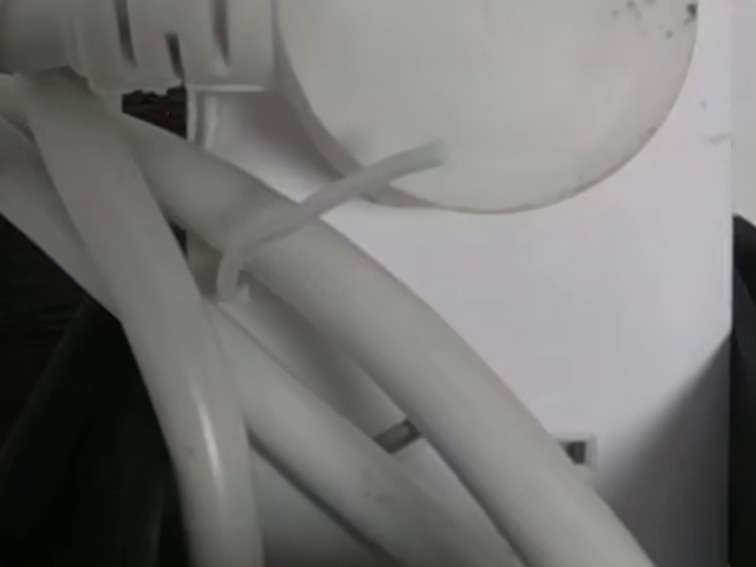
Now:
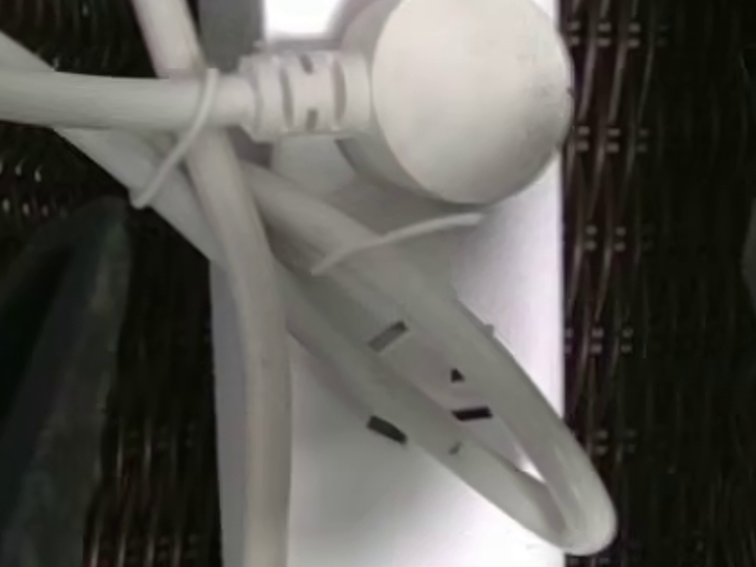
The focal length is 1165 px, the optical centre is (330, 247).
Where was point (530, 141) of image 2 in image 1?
moved
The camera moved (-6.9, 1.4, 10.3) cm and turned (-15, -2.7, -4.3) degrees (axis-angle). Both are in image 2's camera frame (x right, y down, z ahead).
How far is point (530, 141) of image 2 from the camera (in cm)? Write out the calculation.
Same point in image 1: it moved, so can't triangulate
Depth: about 17.4 cm
